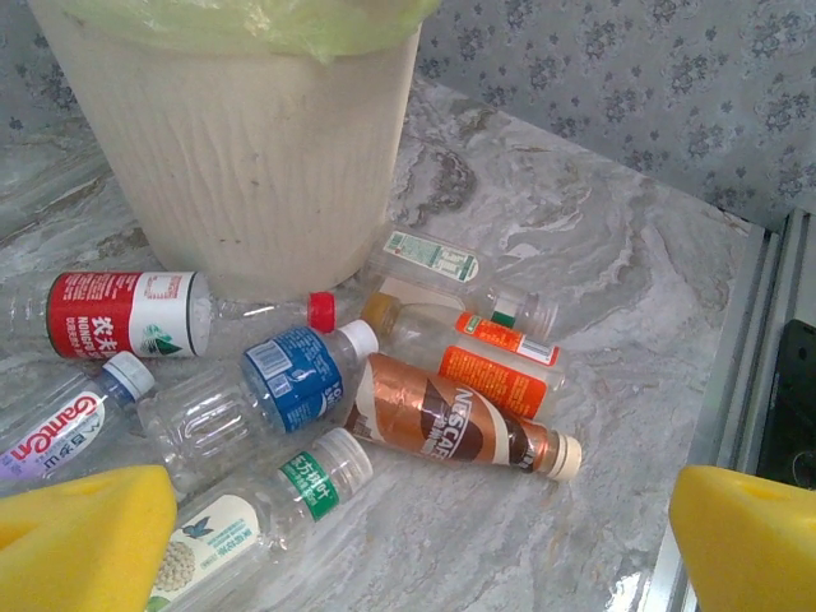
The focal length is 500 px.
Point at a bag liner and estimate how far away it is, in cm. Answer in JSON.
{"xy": [255, 19], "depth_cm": 22.6}
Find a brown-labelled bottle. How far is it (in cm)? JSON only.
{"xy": [446, 427], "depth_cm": 32.0}
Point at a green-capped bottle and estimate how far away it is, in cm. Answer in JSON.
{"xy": [255, 510], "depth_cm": 27.1}
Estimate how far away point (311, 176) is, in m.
0.33
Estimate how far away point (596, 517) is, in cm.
35.0
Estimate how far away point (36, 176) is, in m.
0.49
